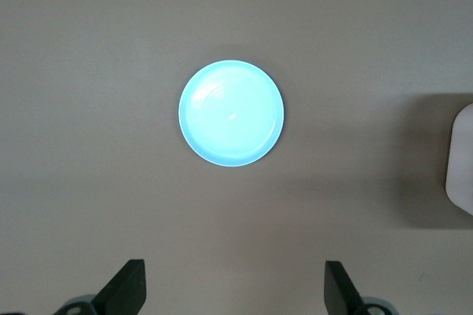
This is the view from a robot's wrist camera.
Prompt: Move the jaws to point at the blue plate located at x=231, y=112: how far each way?
Response: 1.2 in left, then 4.7 in up

Prompt: What's the approach distance from the fingertips to the blue plate located at x=231, y=112?
Response: 15.6 in

